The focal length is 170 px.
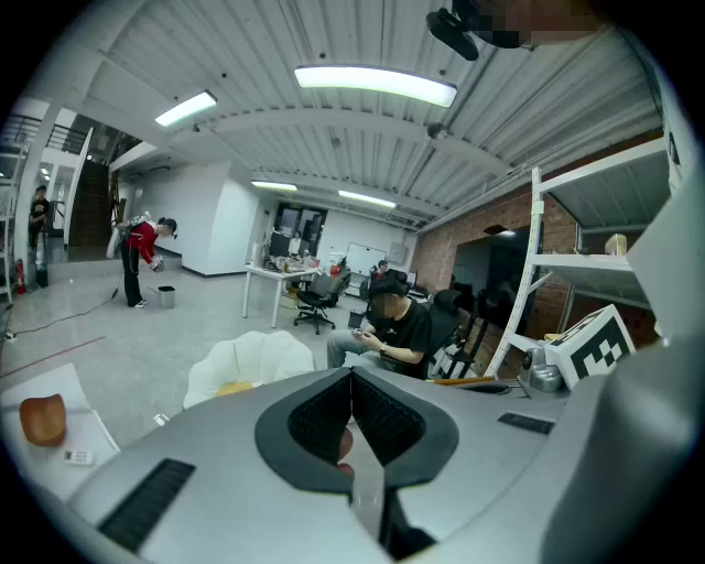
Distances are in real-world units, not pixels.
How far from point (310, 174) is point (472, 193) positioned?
3380 mm

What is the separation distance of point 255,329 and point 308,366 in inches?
58.12

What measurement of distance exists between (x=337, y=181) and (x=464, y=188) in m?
2.596

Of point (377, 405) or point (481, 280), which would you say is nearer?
point (377, 405)

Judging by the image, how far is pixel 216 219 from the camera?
300.1 centimetres

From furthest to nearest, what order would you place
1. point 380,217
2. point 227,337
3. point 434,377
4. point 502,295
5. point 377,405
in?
point 380,217
point 434,377
point 227,337
point 502,295
point 377,405

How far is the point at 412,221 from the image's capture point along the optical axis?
4.435 m

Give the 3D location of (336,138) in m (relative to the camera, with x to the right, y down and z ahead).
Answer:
(-0.223, -2.189, 1.999)

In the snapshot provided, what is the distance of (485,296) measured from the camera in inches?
46.81

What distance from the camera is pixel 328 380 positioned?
0.286 ft

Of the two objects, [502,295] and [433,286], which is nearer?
[502,295]

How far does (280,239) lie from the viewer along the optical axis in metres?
2.461

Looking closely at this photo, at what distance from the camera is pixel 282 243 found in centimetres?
253.3

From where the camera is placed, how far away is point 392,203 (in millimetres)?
3217

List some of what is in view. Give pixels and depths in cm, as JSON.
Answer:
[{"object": "seat", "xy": [250, 359], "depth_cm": 97.4}]

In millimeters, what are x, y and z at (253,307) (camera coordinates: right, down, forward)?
(-1623, 350, 2564)

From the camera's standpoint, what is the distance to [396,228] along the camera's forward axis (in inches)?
178.38

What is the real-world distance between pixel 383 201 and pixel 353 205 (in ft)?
4.837
